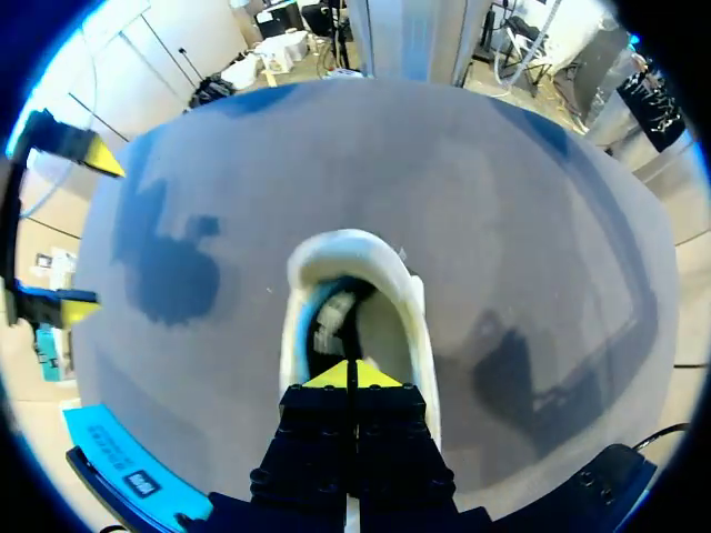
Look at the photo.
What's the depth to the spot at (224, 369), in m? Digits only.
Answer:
0.201
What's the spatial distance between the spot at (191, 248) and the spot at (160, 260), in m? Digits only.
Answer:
0.068
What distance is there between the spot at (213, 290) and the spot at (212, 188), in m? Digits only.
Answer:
0.130
